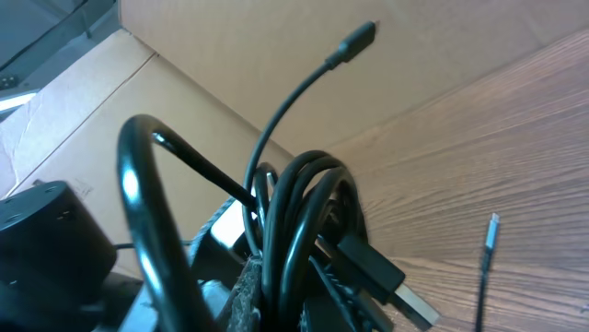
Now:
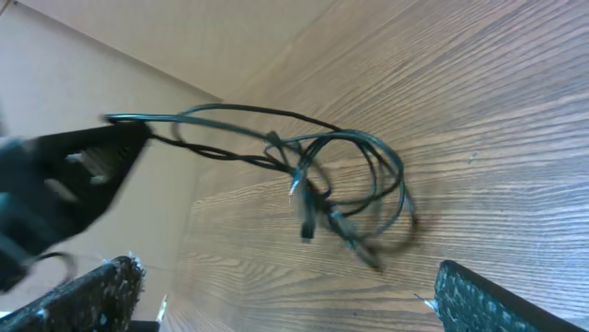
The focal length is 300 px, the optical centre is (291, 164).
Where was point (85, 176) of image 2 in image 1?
moved
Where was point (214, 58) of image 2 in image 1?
[303, 124]
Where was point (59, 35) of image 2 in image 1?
[180, 82]
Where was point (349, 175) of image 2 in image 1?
[429, 278]
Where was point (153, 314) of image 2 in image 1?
out of view
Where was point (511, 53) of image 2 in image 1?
out of view
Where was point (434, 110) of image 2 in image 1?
[539, 240]
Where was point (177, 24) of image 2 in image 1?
[279, 91]
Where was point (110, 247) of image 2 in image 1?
hidden
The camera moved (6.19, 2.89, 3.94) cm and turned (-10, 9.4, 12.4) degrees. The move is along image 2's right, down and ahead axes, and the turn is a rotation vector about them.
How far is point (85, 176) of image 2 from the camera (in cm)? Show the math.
Same point in image 1: it moved, so can't triangulate
Depth ~ 20.3 cm
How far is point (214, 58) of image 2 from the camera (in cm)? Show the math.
Same point in image 1: (303, 124)
Lens distortion: small
Without the rotation = (303, 124) rotated by (10, -9.4, -12.4) degrees = (238, 72)
Disparity in x = 238 - 214 = 24 px
Pixels from centre = 238 - 291 = -53 px
Depth = (focal length * move right - pixels from centre * move ahead) / disparity = (300 * 6.19 - (-53) * 3.94) / 24 = (1857 - (-208.82)) / 24 = 2065.82 / 24 = 86.1 cm
